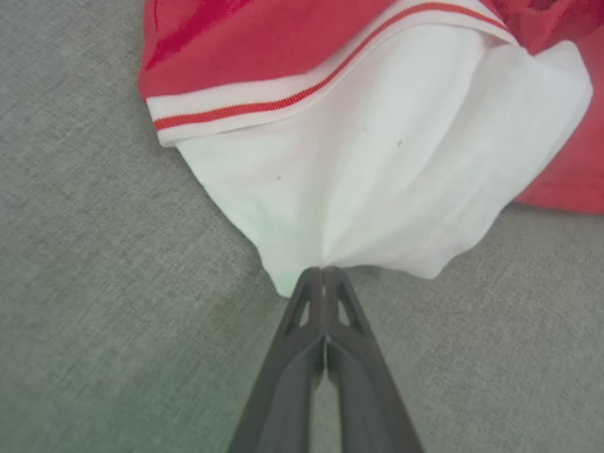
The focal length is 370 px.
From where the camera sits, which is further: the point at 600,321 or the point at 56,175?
the point at 600,321

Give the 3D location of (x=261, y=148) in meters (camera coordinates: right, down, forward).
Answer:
(-0.015, -0.029, 0.139)

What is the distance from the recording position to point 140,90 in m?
0.137

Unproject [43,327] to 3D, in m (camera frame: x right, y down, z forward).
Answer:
(-0.081, 0.032, 0.117)

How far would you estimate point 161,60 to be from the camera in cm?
13.8

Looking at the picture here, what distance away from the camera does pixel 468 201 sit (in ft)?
0.362

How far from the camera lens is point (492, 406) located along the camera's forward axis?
0.446 ft

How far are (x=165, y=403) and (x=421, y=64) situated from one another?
0.138m

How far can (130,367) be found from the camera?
4.61 inches

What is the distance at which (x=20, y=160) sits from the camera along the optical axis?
133 mm

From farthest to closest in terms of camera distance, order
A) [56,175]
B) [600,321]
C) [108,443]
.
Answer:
[600,321] → [56,175] → [108,443]

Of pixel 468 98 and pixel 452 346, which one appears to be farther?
pixel 452 346

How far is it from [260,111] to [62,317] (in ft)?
0.314

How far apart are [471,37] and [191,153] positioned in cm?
10.9

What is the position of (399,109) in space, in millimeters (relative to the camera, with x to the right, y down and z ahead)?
(31, -37, 116)

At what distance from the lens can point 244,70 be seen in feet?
0.457

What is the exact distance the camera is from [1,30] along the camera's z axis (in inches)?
5.98

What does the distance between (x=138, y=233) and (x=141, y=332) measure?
3.3cm

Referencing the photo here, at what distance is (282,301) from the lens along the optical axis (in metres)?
0.130

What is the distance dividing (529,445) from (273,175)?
0.490ft

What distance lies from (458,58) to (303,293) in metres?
0.097

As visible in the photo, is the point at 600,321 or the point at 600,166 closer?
the point at 600,166

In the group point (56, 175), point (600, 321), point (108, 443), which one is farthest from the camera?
point (600, 321)
